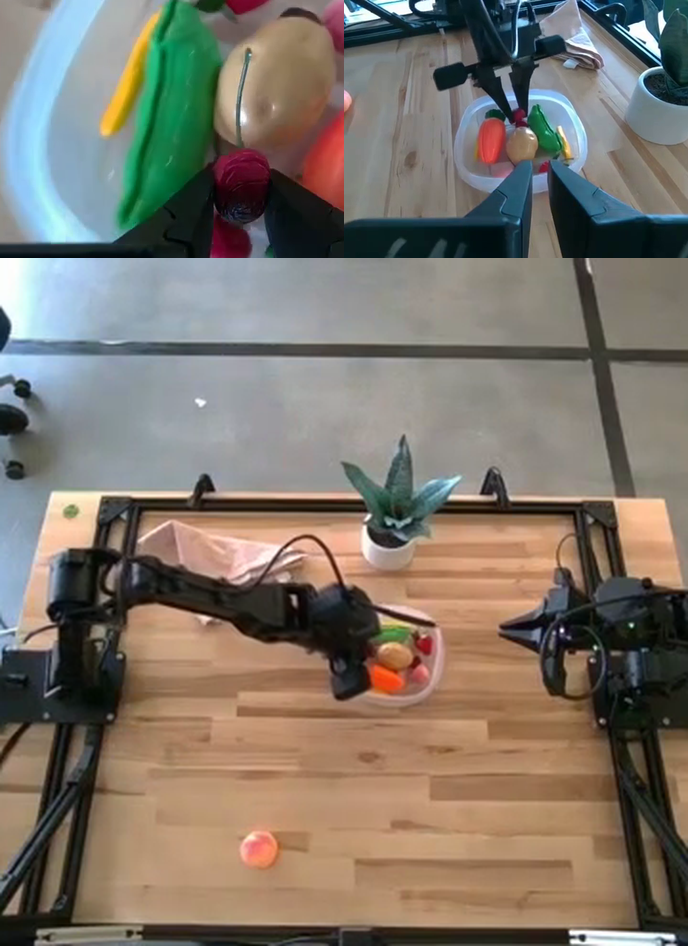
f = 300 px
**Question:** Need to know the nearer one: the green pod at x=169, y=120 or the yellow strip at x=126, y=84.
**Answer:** the green pod

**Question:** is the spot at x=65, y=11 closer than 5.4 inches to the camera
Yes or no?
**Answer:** no

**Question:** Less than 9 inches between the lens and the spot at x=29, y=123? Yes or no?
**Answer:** yes

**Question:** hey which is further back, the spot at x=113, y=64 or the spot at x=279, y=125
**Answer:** the spot at x=113, y=64

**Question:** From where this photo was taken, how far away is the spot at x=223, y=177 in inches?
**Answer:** about 3.7 inches

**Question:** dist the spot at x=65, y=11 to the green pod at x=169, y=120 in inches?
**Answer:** about 4.1 inches

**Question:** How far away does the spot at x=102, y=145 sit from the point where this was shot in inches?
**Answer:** about 6.1 inches

